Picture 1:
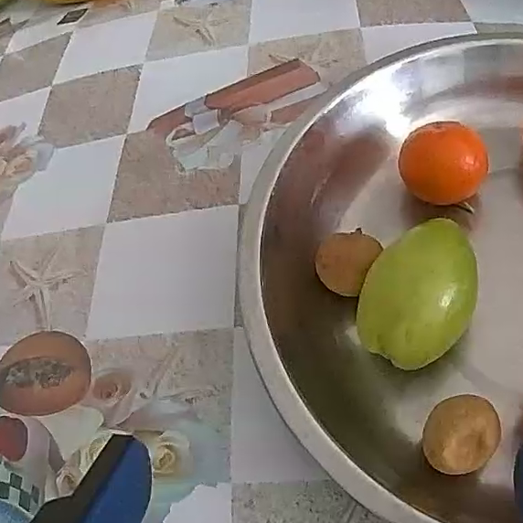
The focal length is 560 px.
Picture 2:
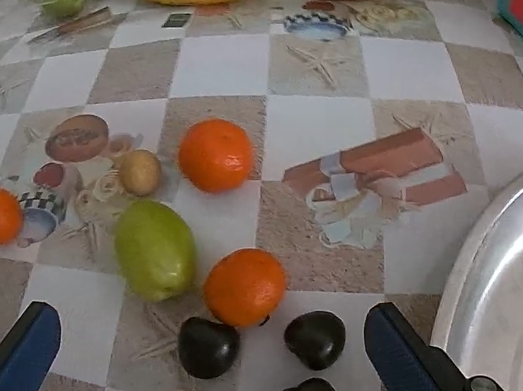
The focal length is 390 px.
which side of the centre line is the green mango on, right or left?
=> Left.
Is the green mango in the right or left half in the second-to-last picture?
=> Right.
